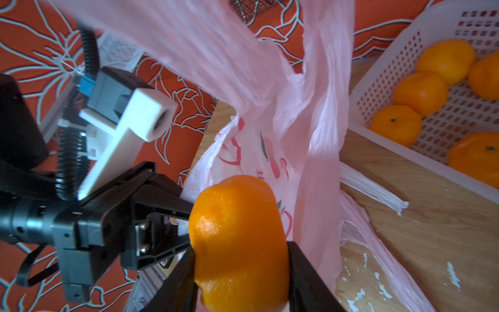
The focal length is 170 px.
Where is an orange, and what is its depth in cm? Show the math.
Location: (236, 231)
Edges: (194, 250), (285, 240)
Size in the image = √((285 - 194)² + (250 - 240)²) = 92 px
Actual size ≈ 4.4 cm
Distance from the camera = focal length × actual size / size in the image = 170 × 4.4 / 92 = 8.1 cm
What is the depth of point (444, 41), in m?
0.311
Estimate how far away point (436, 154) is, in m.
0.305
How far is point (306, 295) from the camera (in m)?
0.067
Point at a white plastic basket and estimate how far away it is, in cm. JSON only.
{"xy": [439, 133], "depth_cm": 31.3}
